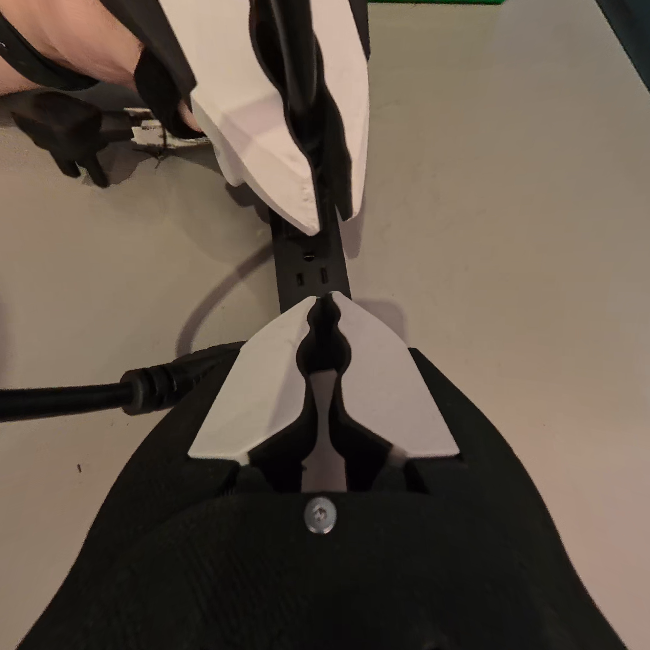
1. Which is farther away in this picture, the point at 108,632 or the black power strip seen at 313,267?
The black power strip seen at 313,267.
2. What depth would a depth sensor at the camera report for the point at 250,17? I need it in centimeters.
8.4cm.
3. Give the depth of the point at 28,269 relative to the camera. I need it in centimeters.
17.2cm.
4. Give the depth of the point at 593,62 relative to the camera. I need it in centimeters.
21.1cm.
